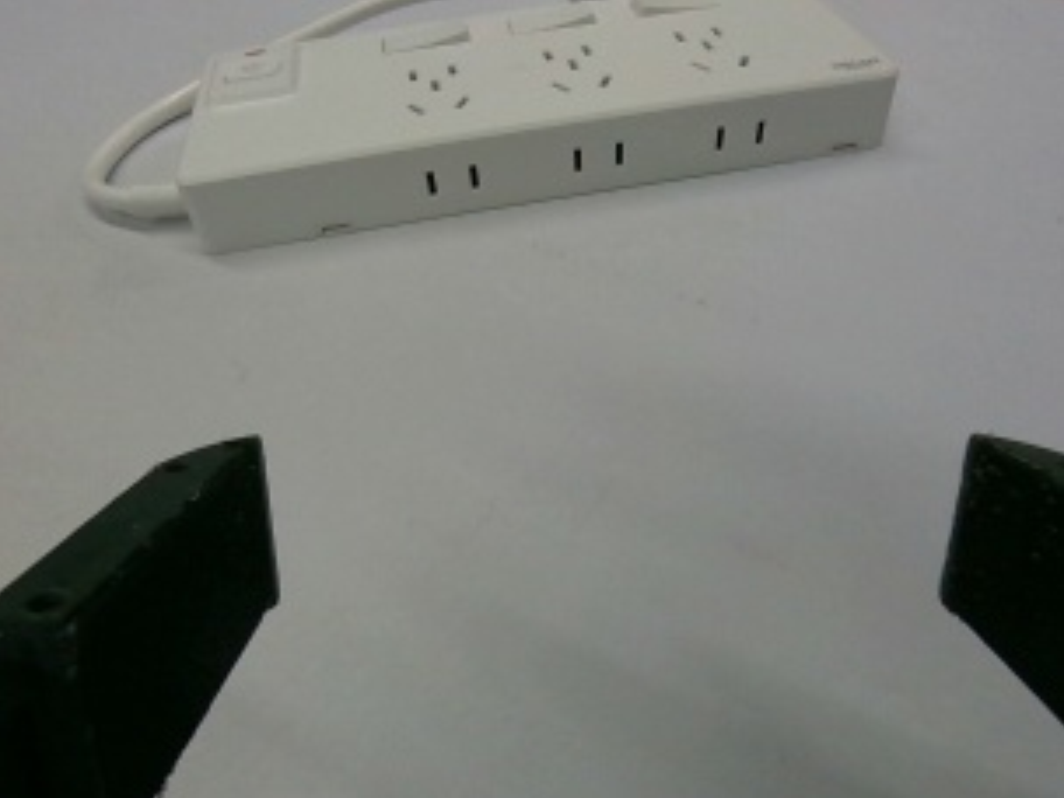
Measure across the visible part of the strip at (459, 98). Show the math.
Actual size: about 25.6 cm
Edge pixels: (93, 158), (860, 34)
Size in pixels = sqrt((860 - 93)^2 + (158 - 34)^2) = 777 px
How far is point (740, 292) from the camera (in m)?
0.20
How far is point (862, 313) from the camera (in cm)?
18.9
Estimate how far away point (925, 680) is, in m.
0.13
